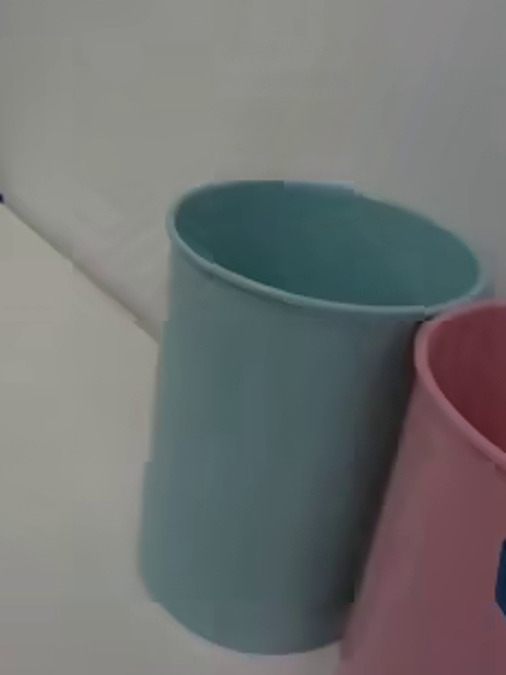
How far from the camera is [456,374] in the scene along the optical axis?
1.323 feet

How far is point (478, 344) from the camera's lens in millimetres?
406

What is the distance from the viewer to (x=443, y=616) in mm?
336

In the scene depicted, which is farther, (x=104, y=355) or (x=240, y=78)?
(x=104, y=355)

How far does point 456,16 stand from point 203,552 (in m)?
0.32

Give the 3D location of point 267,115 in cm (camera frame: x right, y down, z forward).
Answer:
(0.9, -15.6, 61.1)

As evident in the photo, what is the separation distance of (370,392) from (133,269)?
43.5 cm

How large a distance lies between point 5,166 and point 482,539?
80.5 cm

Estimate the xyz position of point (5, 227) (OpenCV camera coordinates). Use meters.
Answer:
(-0.269, -0.120, 0.919)

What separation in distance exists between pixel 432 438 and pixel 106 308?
519 millimetres

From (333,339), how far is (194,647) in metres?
0.21

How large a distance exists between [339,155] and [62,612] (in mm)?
328

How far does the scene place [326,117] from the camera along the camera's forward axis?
1.861ft

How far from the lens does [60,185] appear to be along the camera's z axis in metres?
0.88

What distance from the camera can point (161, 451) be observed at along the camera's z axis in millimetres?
468

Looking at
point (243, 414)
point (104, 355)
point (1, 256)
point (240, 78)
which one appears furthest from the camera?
point (1, 256)

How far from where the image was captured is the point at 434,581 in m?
0.34

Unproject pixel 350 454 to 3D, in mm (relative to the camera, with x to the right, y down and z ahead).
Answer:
(45, 55, 415)

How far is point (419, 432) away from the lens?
0.34 m

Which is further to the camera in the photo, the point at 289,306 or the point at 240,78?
the point at 240,78

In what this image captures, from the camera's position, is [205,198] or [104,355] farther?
[104,355]

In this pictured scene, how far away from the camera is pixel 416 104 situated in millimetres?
509

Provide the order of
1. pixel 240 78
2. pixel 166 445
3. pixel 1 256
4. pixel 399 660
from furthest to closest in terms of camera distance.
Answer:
pixel 1 256
pixel 240 78
pixel 166 445
pixel 399 660
